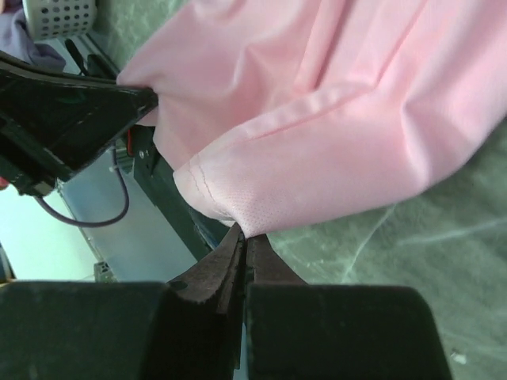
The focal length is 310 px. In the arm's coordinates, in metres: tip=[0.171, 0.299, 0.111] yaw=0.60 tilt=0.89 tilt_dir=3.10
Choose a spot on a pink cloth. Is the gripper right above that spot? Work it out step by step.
Pink cloth: pixel (305, 111)
Going straight down, the gripper lands at: (356, 175)
Offset right in the image: about -0.017 m
Offset up in the image: about 0.046 m
Image right, in the arm's axes = (cos(yaw), sin(yaw)) = (cos(0.60), sin(0.60)) = (0.825, 0.565)
Image up, in the arm's axes = (-sin(yaw), cos(yaw)) = (-0.565, 0.825)
Move = offset right * image right + offset up * image up = -0.017 * (0.825, 0.565) + 0.046 * (-0.565, 0.825) = (-0.040, 0.028) m
Target = tip + move = (0.171, 0.299) + (-0.040, 0.028) = (0.131, 0.327) m
Distance to move = sqrt((-0.040)^2 + 0.028^2) = 0.049 m
Lined up (within 0.02 m)? 0.049 >= 0.02, so no
